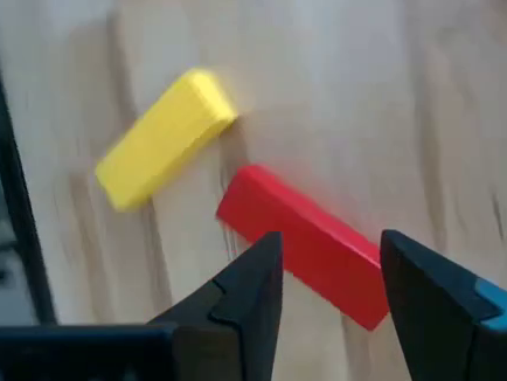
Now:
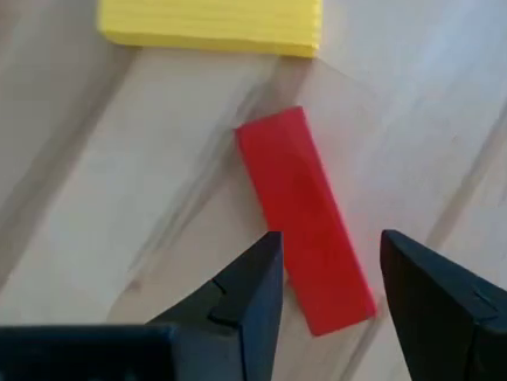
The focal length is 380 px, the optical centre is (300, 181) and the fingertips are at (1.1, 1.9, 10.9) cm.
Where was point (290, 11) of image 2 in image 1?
[187, 111]
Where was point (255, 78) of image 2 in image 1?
[217, 163]
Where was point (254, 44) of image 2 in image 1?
[189, 149]
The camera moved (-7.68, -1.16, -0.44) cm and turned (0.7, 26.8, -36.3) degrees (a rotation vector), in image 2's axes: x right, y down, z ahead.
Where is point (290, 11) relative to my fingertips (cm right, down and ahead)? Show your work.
Same point in image 1: (187, 111)
Lens distortion: small
Without the rotation = (187, 111) rotated by (-0.7, -26.8, 36.3) degrees = (48, -32)
Disparity in x = 48 - 290 = -242 px
Pixels from centre = 48 - 300 = -252 px
Depth = (focal length × move right - pixels from centre × move ahead) / disparity = (380 × (-7.68) - (-252) × (-0.44)) / (-242) = (-2918.4 - 110.88) / (-242) = -3029.28 / (-242) = 12.5 cm
Right of the camera = (x - centre x) × depth / focal length = (290 - 300) × 12.5 / 380 = -0.3 cm
Down from the camera = (y - centre y) × depth / focal length = (11 - 181) × 12.5 / 380 = -5.6 cm
Offset = (right, down, depth) - fingertips = (-0.3, -5.6, 12.5) - (1.1, 1.9, 10.9) = (-1.4, -7.5, 1.6) cm
Between the fingers? no
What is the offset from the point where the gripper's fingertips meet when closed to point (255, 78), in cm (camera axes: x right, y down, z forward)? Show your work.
Same point in image 1: (217, 163)
Lens distortion: small
Without the rotation = (217, 163) rotated by (-0.7, -26.8, 36.3) degrees = (42, 44)
Disparity in x = 42 - 255 = -213 px
Pixels from centre = 42 - 300 = -258 px
Depth = (focal length × move right - pixels from centre × move ahead) / disparity = (380 × (-7.68) - (-258) × (-0.44)) / (-213) = (-2918.4 - 113.52) / (-213) = -3031.92 / (-213) = 14.2 cm
Right of the camera = (x - centre x) × depth / focal length = (255 - 300) × 14.2 / 380 = -1.7 cm
Down from the camera = (y - centre y) × depth / focal length = (78 - 181) × 14.2 / 380 = -3.8 cm
Offset = (right, down, depth) - fingertips = (-1.7, -3.8, 14.2) - (1.1, 1.9, 10.9) = (-2.8, -5.7, 3.3) cm
Between the fingers? no
